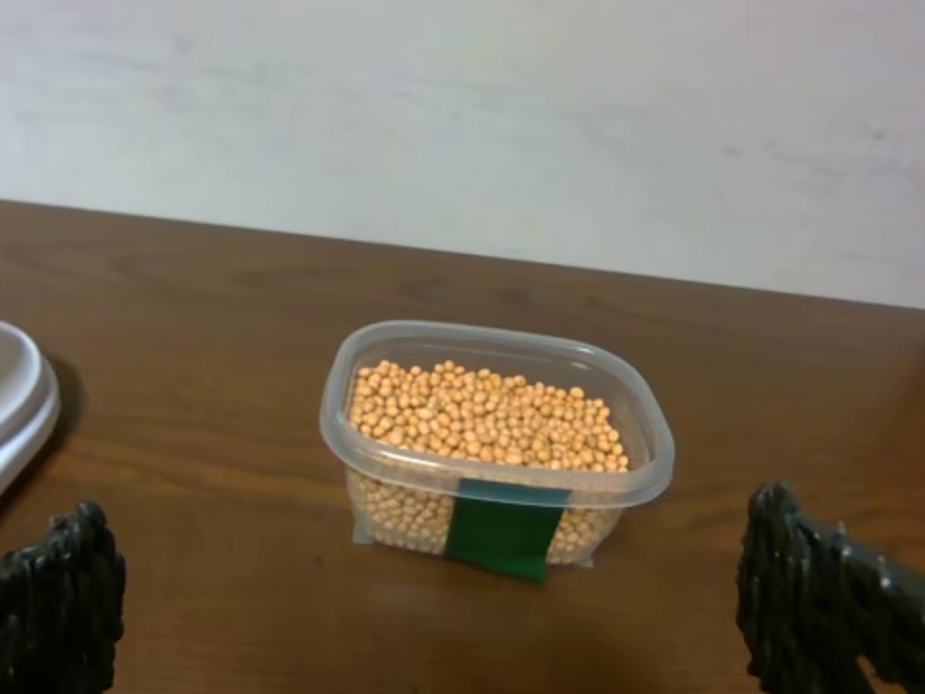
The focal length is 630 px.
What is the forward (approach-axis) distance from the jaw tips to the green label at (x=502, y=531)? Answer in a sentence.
The axial distance from the jaws to the green label at (x=502, y=531) is 14.4 centimeters.
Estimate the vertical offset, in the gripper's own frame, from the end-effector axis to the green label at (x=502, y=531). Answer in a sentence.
The gripper's vertical error to the green label at (x=502, y=531), expressed in its own frame, is 11.7 centimeters down.
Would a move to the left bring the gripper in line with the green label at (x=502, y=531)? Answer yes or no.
No.
